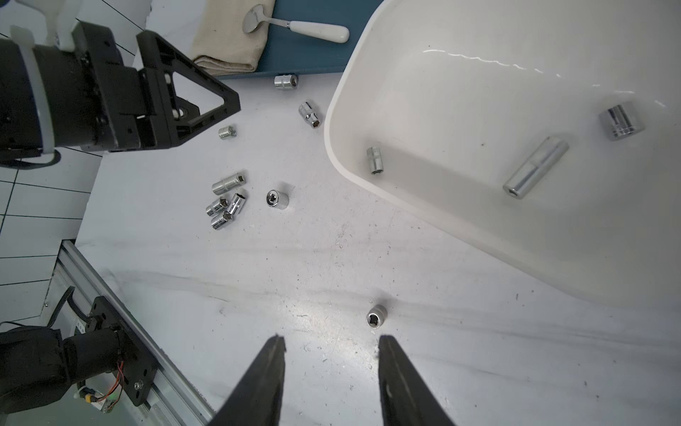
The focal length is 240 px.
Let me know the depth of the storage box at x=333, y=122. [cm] ~21.4 centimeters.
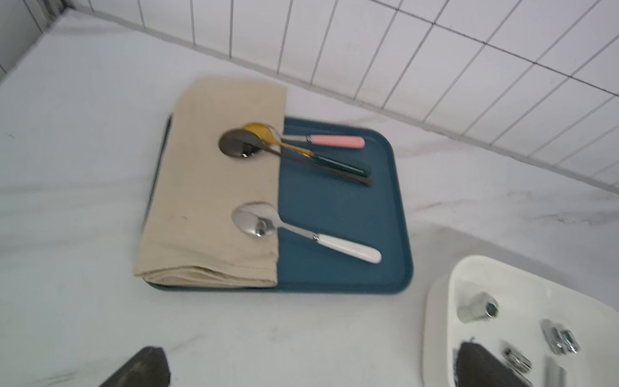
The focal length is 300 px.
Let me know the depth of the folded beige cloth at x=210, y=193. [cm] ~34.3 centimeters.
